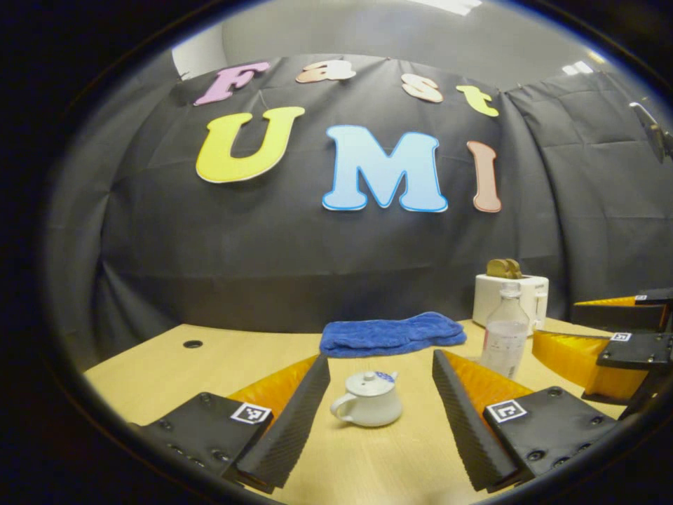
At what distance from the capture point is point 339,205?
0.621m

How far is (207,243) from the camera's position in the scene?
588 mm

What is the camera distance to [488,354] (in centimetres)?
22.3

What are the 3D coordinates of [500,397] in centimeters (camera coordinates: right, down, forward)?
(6.8, 7.4, 5.9)

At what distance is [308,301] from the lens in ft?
2.004

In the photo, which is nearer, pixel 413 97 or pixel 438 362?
pixel 438 362

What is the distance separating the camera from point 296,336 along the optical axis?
59.3 centimetres

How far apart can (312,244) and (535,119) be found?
126.1cm

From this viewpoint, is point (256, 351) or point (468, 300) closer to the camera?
point (256, 351)

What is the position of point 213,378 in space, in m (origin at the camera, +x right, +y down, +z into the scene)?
(-0.251, 0.262, 0.316)

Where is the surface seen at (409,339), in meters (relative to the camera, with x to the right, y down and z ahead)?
(0.165, 0.235, 0.475)

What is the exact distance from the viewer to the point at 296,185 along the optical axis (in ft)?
2.029

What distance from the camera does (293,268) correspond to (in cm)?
61.0

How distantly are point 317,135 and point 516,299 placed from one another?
714 mm

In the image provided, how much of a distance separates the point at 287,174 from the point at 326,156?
0.431ft

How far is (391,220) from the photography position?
24.72 inches

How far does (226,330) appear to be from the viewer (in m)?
0.596

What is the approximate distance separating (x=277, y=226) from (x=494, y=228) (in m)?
0.722

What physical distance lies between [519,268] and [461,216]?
275 mm

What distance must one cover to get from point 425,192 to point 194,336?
0.859m

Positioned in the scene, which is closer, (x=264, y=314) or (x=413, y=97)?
(x=264, y=314)

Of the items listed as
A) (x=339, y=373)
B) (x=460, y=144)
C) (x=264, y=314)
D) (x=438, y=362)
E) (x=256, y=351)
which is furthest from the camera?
(x=460, y=144)

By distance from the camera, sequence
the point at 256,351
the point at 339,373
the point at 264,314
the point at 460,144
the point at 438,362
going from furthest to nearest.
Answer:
the point at 460,144 > the point at 264,314 > the point at 256,351 > the point at 339,373 > the point at 438,362
